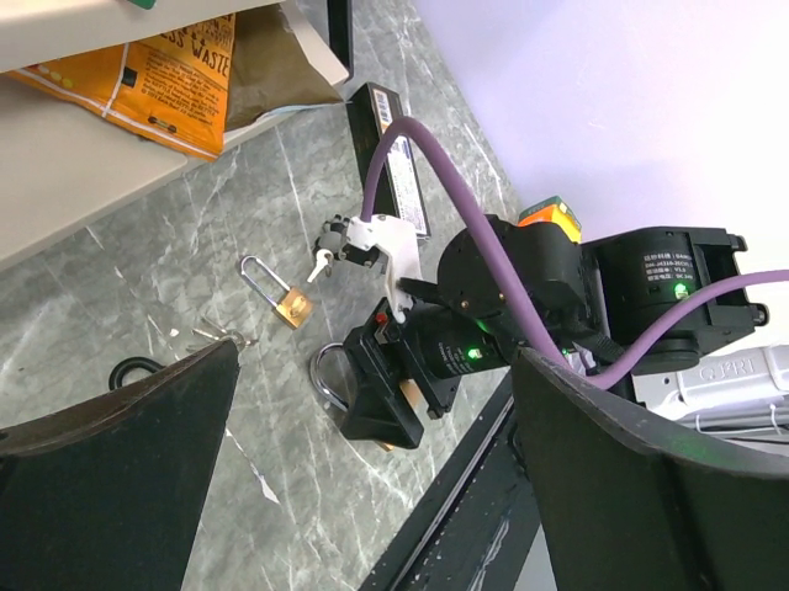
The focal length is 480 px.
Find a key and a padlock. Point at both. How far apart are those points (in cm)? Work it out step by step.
Key: pixel (324, 257), depth ≈ 46.2 cm
Padlock: pixel (294, 307), depth ≈ 41.9 cm
Offset in the image plane ≈ 5.1 cm
Depth offset = 46.2 - 41.9 = 4.3 cm
Straight-line distance = √(offset in the image plane² + depth offset²) = √(5.1² + 4.3²) = 6.7 cm
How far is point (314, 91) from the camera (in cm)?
43.7
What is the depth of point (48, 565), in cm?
7.1
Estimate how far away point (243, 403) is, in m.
0.374
